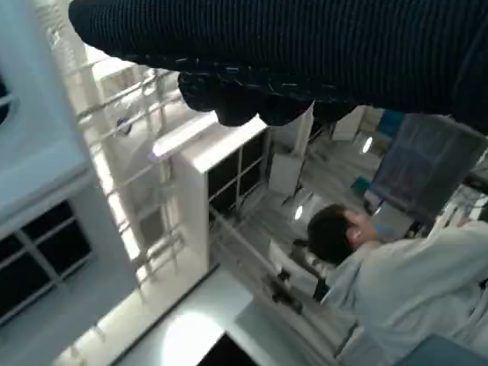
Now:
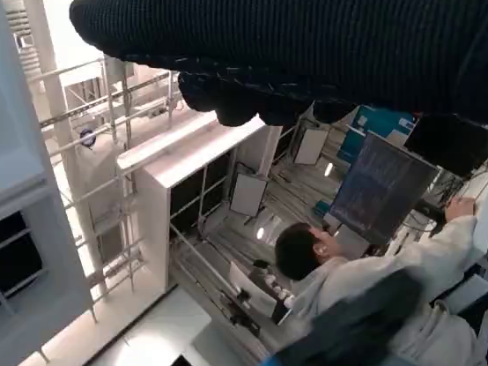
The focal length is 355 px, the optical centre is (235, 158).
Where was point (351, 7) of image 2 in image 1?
on the gripper
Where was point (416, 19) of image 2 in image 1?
on the gripper
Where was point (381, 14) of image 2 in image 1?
on the gripper
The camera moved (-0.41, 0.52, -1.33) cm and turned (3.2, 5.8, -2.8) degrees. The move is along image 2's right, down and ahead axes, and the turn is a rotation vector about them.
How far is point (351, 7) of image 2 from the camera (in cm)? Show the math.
Match in image 1: it moves with the camera, so can't triangulate
Estimated depth ≈ 5.7 cm
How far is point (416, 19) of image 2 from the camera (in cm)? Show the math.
Match in image 1: it moves with the camera, so can't triangulate
Estimated depth ≈ 5.3 cm
